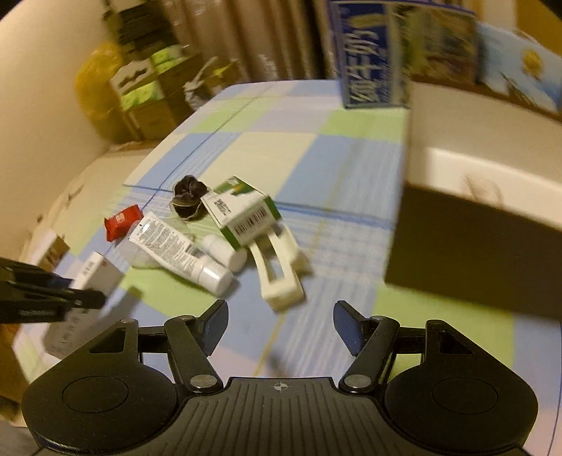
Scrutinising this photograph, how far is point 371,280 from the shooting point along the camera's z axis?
9.08 inches

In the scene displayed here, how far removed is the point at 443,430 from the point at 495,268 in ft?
0.544

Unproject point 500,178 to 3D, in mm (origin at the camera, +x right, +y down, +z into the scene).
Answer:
(315, -93, 266)

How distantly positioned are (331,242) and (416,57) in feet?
1.264

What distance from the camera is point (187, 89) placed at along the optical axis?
0.968 m

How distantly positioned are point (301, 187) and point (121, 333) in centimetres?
28.5

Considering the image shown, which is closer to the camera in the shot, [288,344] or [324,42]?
[288,344]

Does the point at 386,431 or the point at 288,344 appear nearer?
the point at 386,431

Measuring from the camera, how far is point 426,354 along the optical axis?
2.49 inches

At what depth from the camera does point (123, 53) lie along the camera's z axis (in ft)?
3.322

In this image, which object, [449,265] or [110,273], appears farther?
[110,273]

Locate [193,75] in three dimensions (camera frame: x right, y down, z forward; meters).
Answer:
(-0.421, -0.831, 1.055)

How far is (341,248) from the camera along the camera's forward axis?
26.1cm

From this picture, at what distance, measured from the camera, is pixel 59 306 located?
0.157 meters

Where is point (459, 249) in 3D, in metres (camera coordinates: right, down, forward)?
(0.125, 0.004, 0.151)

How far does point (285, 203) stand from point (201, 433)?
0.291m

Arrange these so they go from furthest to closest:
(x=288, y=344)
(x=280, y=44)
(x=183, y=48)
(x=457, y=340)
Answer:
1. (x=280, y=44)
2. (x=183, y=48)
3. (x=288, y=344)
4. (x=457, y=340)

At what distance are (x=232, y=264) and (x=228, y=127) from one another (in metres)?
0.348

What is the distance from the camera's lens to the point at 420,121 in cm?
30.2

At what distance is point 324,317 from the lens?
0.219 metres

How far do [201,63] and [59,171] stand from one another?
3.396 ft

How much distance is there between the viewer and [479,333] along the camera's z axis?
6.72 inches

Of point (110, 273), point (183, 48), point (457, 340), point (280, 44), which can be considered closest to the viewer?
point (457, 340)
